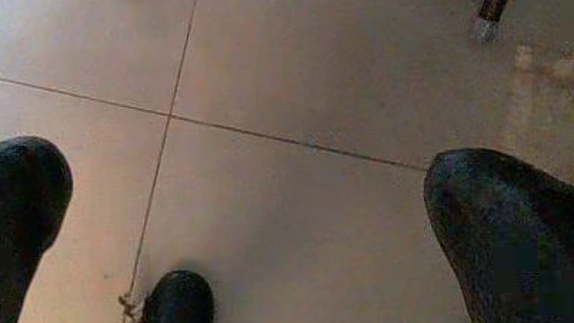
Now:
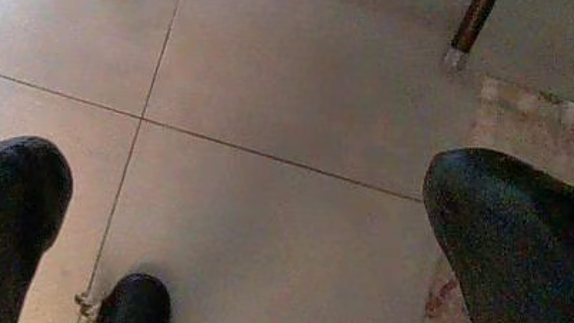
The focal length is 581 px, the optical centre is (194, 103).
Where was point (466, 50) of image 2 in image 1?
[495, 20]
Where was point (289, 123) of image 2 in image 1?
[319, 109]
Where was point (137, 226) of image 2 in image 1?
[174, 224]
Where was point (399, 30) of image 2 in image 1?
[424, 5]
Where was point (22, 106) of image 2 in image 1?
[50, 113]
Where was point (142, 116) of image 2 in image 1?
[170, 113]
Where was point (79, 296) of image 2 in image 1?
[122, 297]
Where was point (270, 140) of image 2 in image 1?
[301, 128]
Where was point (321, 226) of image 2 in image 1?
[361, 210]
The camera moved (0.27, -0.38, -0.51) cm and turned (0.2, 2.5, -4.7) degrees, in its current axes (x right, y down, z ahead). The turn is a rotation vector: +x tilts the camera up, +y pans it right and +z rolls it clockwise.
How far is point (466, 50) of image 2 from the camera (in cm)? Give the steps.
Match in image 1: (495, 20)
Lens distortion: small
With the camera's turn undone = (495, 20) rotated by (-0.2, -2.5, 4.7) degrees = (469, 47)
Disparity in x = 469 − 466 = 3 px, too small to triangulate
Depth by eye ≈ 61.9 cm
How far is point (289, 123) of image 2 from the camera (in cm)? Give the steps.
Match in image 1: (319, 109)
Lens distortion: small
With the camera's turn undone = (319, 109) rotated by (-0.2, -2.5, 4.7) degrees = (292, 120)
Disparity in x = 292 − 289 = 3 px, too small to triangulate
Depth by eye ≈ 63.5 cm
